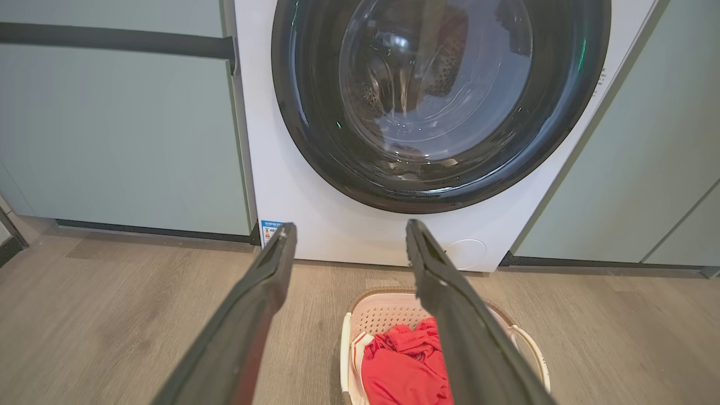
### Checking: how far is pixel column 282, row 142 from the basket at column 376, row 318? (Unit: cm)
Approximately 36.6 centimetres.

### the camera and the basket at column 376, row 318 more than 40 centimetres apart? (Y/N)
Y

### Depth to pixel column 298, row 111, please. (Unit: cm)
Close to 43.7 centimetres.

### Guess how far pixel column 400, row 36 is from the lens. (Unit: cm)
Approximately 41.4 centimetres.

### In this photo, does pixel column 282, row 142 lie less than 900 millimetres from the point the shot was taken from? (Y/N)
Y

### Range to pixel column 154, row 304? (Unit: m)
0.578 metres.

